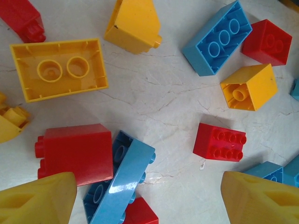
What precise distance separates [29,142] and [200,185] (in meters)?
0.166

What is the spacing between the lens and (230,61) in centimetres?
19.4

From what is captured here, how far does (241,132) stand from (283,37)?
0.114 meters

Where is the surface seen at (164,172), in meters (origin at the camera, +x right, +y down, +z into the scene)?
(0.017, 0.057, 0.174)

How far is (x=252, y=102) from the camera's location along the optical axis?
0.559 feet

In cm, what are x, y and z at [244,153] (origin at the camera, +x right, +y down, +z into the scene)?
(11.8, 4.9, 22.0)

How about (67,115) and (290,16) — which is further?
(290,16)

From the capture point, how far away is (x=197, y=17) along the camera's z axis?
0.171 m

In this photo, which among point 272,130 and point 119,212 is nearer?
point 119,212

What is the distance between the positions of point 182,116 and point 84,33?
10.9 cm

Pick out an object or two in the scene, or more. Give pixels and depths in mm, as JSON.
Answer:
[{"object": "red block", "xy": [77, 151], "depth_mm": 107}]

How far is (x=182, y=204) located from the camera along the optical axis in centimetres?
18.8

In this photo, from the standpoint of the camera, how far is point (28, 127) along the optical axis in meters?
0.122

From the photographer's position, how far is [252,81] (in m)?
0.166

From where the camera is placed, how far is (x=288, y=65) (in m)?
0.240

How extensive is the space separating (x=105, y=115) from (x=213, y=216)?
0.572 feet

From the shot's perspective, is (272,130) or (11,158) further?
(272,130)

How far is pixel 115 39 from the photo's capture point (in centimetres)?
13.0
